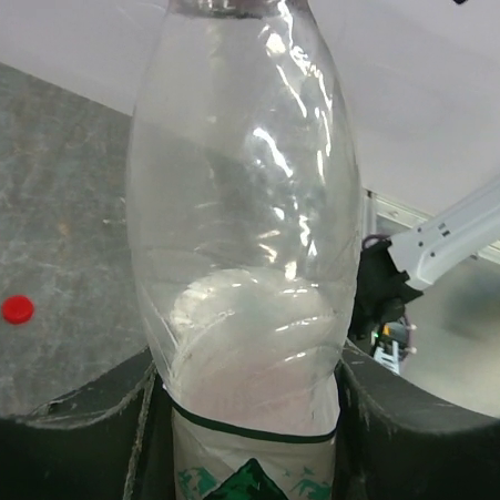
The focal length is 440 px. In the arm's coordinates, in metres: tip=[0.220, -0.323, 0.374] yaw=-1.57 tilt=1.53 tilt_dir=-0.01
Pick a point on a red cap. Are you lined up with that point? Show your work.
Red cap: at (17, 309)
Going straight down, the gripper lands at: (145, 498)
Offset right in the picture ≈ -0.170 m
Offset up in the picture ≈ 0.176 m
Picture right, in the arm's axes = (cos(yaw), sin(yaw)) = (cos(-1.57), sin(-1.57)) = (0.001, -1.000)
Picture up, in the arm's axes = (-sin(yaw), cos(yaw)) = (1.000, 0.001)
Move = offset right × picture right + offset up × picture up = -0.170 × (0.001, -1.000) + 0.176 × (1.000, 0.001) = (0.176, 0.170) m
New position = tip + move = (0.220, -0.323) + (0.176, 0.170) = (0.396, -0.153) m
Length of the move = √(0.176² + 0.170²) = 0.245 m
Lined up (within 0.02 m)? 0.245 ≥ 0.02, so no
